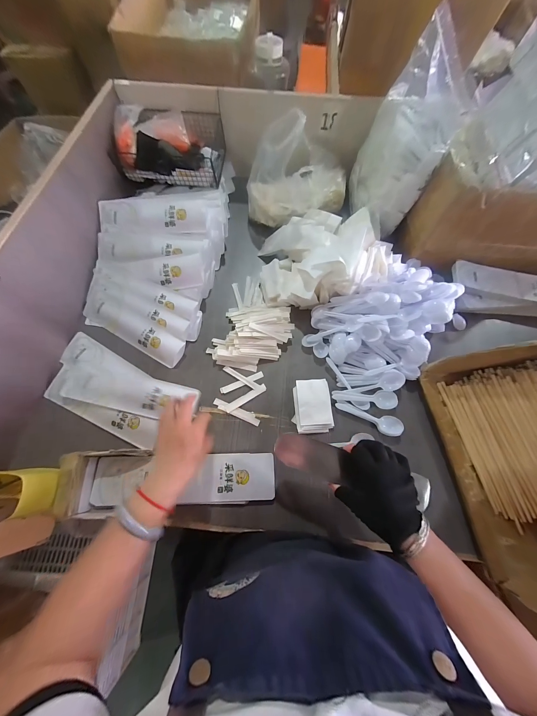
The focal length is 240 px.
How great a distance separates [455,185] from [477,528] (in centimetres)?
62.6

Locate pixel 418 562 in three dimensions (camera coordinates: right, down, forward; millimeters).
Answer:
(186, 253, 302)

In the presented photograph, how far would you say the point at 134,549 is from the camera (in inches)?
12.49

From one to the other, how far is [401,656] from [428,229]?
2.263ft

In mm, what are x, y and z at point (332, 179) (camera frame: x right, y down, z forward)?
(167, -467, 639)

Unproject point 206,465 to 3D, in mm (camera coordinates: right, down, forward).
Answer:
(-116, 202, 459)

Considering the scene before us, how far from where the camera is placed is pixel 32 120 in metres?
0.69

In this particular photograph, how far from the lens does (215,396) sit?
519 millimetres

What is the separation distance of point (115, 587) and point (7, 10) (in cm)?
240.9

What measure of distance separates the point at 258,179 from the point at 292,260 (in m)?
0.20

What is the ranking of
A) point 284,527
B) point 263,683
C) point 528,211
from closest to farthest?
1. point 263,683
2. point 284,527
3. point 528,211

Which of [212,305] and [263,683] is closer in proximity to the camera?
[263,683]

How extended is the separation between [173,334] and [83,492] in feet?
1.08

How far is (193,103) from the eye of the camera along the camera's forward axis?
24.06 inches

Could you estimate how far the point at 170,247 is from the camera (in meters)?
0.56

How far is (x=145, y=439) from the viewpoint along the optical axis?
0.47 metres

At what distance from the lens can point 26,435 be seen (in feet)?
1.60

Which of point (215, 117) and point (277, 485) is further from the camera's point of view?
point (215, 117)

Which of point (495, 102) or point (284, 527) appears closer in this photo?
point (284, 527)

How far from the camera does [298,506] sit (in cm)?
44.9

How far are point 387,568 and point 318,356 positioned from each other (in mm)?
369

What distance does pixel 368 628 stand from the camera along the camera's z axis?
202mm

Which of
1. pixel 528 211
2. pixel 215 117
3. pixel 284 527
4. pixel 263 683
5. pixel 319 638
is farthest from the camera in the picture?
pixel 215 117
